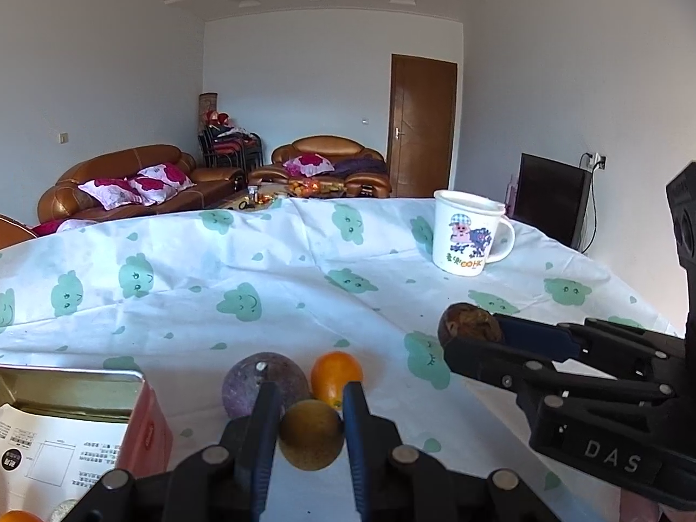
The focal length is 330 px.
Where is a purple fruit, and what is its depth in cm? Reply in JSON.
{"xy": [245, 377], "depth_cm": 17.6}
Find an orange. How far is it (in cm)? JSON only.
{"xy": [333, 369], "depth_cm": 20.3}
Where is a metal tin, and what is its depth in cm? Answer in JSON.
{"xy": [110, 396], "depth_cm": 17.5}
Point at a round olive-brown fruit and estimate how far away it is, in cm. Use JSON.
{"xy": [312, 428], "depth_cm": 11.2}
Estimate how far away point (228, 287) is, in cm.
35.2
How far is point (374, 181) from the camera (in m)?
3.214
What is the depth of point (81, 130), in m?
2.086
